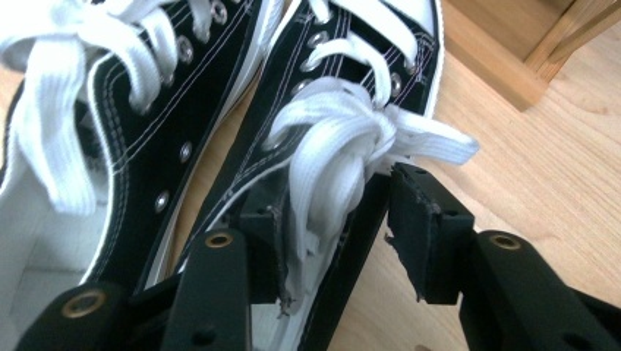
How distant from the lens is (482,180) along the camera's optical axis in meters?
0.185

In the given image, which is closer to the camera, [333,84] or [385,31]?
[333,84]

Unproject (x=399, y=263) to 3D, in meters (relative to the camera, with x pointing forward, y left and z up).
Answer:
(0.167, -0.047, -0.047)

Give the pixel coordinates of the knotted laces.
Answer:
[344, 146]

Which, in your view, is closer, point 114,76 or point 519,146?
point 114,76

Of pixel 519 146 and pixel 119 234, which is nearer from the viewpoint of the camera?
pixel 119 234

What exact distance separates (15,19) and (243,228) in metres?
0.079

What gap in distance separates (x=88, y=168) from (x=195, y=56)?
57 millimetres

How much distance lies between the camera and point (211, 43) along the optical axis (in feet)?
0.441

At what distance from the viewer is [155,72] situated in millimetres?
95

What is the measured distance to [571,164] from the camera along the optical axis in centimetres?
19.5

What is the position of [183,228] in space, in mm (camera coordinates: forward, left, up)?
(159, 63, -27)

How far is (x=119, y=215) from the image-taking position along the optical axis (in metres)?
0.098

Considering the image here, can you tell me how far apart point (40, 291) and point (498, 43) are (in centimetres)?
28.1

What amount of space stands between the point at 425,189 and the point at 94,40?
99mm

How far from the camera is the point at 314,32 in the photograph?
0.142m

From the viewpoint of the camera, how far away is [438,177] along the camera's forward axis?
0.599ft

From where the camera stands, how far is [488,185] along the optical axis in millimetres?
185
